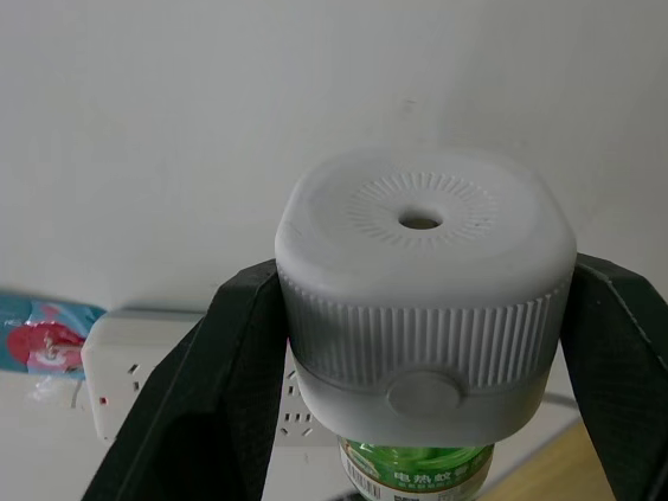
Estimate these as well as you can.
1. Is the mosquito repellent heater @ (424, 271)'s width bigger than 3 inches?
no
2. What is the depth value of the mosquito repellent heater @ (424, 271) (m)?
Roughly 0.072 metres.
